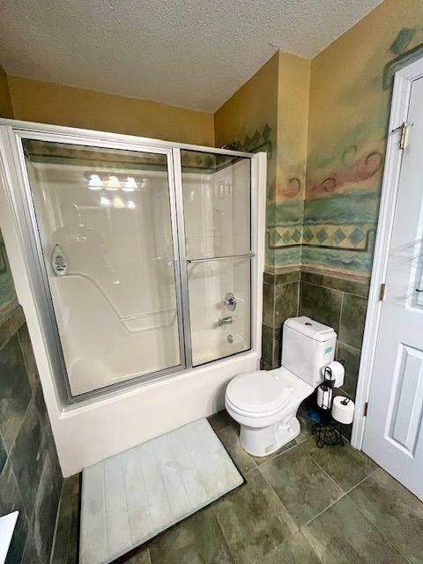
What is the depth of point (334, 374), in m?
1.479
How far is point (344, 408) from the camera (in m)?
1.441
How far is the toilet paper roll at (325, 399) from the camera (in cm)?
152.9
